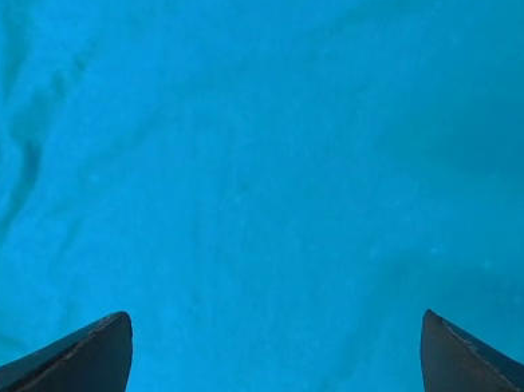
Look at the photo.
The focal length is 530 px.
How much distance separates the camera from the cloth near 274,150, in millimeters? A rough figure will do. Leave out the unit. 261
